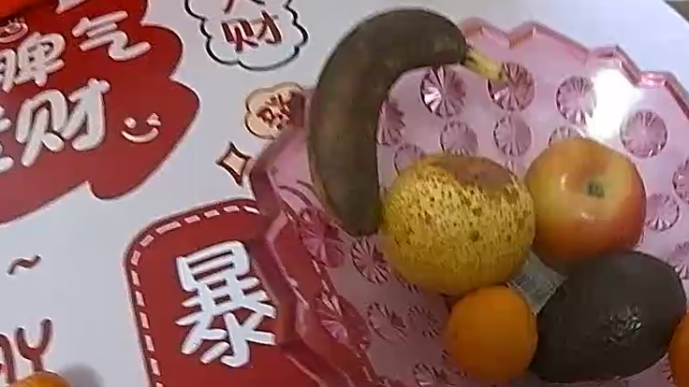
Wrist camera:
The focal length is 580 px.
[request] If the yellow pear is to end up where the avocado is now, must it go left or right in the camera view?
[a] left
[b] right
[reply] b
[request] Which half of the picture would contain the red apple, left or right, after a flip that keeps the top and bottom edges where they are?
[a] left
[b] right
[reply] a
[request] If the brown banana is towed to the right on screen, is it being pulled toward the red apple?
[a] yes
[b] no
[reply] a
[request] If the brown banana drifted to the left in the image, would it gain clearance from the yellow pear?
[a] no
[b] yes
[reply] b
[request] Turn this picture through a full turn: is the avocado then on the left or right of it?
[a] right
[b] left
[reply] a
